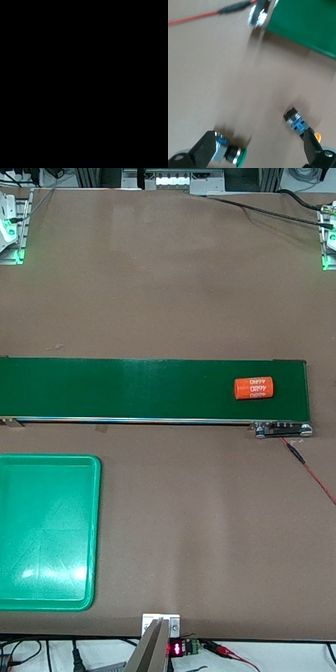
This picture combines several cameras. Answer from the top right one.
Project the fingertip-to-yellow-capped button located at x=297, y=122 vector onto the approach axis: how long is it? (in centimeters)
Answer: ~10.9 cm
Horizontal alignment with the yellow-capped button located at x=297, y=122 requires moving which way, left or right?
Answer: right
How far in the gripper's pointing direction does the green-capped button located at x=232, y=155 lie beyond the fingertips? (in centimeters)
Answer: ~10.2 cm
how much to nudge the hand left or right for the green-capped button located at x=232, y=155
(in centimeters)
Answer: left: 6.0 cm
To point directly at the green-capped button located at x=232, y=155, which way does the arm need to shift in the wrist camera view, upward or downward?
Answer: down
